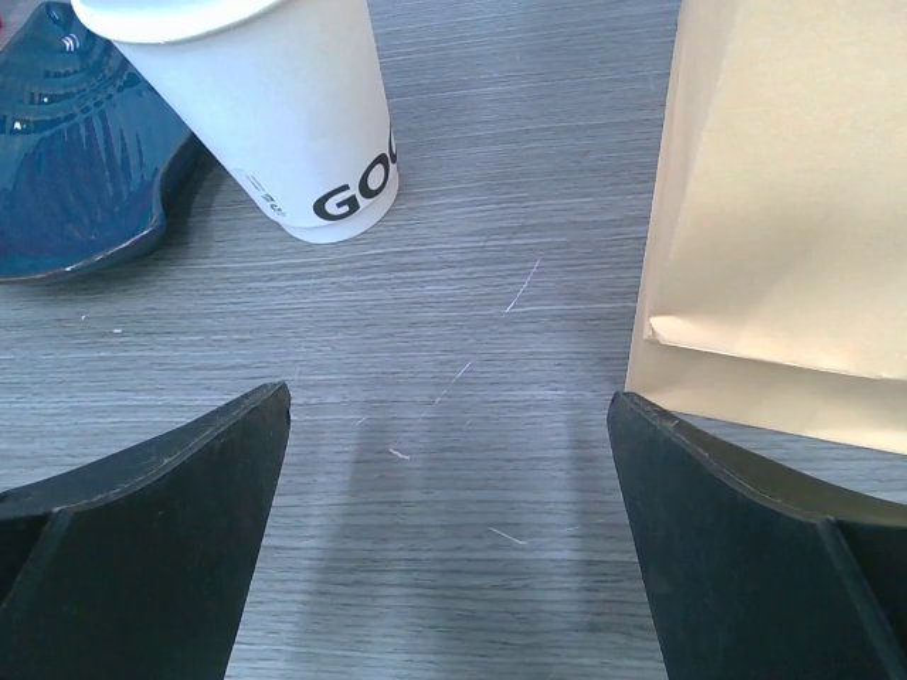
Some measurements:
<question>For someone facing the lens head-on, which arm, right or left, could reach the cup at 275,81 without crossing their body?</question>
<answer>Right.</answer>
<question>Turning the photo upside down by spinning it 180 degrees, on which side would the blue plate at 95,149 appear, left or right?</question>
<answer>Right.</answer>
